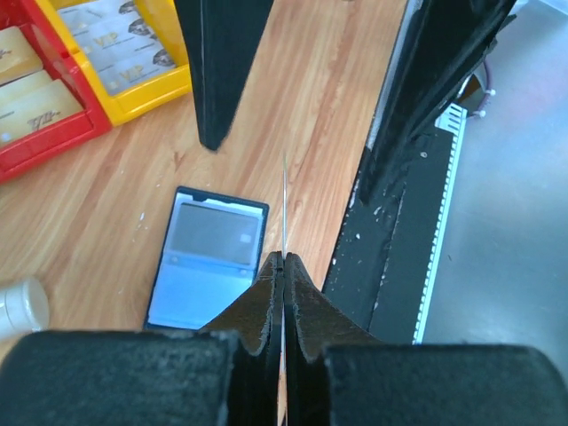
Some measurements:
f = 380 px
How far back from the lens is pixel (306, 319)? Measure in cm.
=> 8.5
Tell me how far it is between pixel (336, 334) and pixel (306, 319). Measure in cm.
=> 1.0
What's the depth to pixel (78, 93)? Measure in cm.
=> 41.2
Report the depth value at pixel (336, 334). Measure in cm.
=> 7.7
In this picture, how far from the camera is pixel (294, 44)? Measure in cm.
=> 51.0
Could you estimate how far pixel (26, 177) is from the camera? Measure in cm.
=> 39.1
Report the depth value at pixel (400, 254). Measure in cm.
=> 46.0
How far does pixel (64, 221) lie from the point of view of this shot? Measure in cm.
=> 38.8
